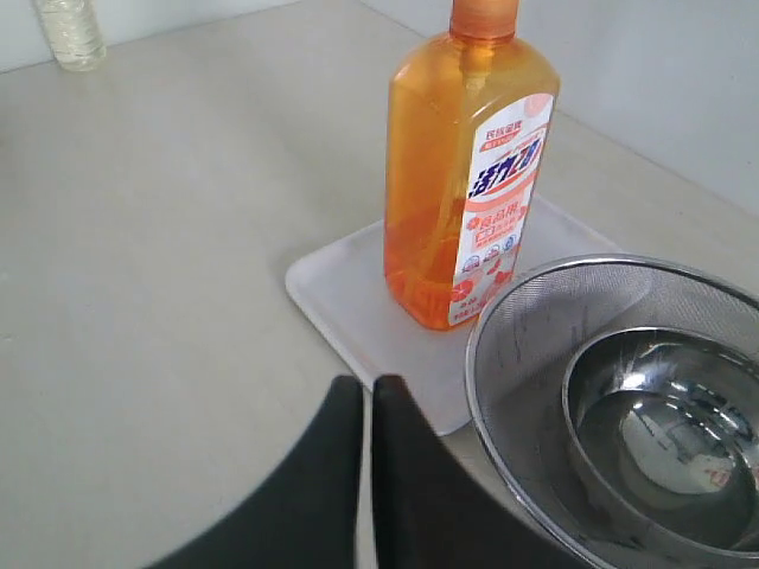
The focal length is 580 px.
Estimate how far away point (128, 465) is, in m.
0.38
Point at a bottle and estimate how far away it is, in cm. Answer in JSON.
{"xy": [472, 95], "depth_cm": 32.5}
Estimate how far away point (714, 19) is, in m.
0.52
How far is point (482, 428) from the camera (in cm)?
31.5
